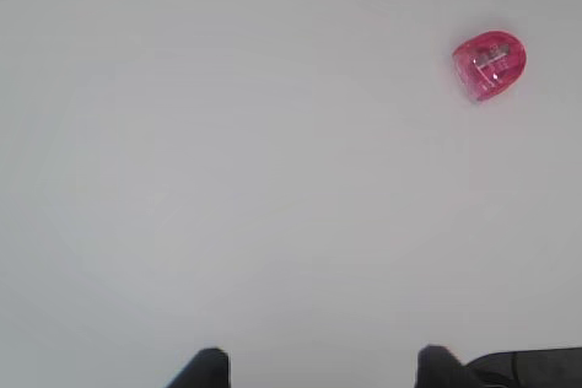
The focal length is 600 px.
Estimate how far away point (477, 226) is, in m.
0.370
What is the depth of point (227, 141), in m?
0.356
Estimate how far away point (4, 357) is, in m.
0.322
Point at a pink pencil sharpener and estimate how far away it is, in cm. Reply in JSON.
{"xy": [490, 60], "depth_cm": 36.8}
